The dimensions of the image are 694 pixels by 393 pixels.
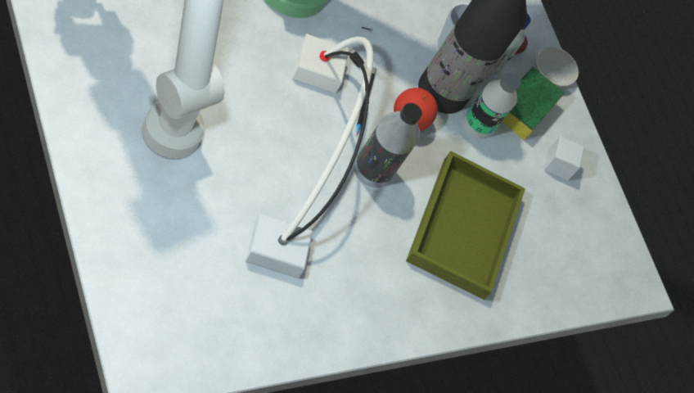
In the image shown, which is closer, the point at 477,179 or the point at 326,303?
the point at 326,303

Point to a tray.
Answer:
(466,225)

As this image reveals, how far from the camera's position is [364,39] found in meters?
2.18

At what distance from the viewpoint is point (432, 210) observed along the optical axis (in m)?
2.18

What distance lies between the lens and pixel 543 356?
2.88 m

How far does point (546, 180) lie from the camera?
2.29 meters

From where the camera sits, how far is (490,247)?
2181mm

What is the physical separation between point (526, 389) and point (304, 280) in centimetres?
93.3

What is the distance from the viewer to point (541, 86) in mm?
2332

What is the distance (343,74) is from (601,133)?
1187 millimetres

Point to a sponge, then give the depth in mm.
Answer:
[532,102], 2308 mm

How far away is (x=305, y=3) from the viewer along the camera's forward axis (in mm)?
2256

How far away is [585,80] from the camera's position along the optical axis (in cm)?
329.9

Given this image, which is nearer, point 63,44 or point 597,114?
point 63,44

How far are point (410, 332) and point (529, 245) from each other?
274mm

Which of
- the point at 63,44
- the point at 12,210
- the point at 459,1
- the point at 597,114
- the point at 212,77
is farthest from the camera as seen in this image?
the point at 597,114

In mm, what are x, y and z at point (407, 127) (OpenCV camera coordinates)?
(90, -102, 2052)

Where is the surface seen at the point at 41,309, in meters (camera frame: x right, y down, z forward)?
(-0.564, 0.208, 2.574)

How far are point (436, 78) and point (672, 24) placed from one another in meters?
1.44
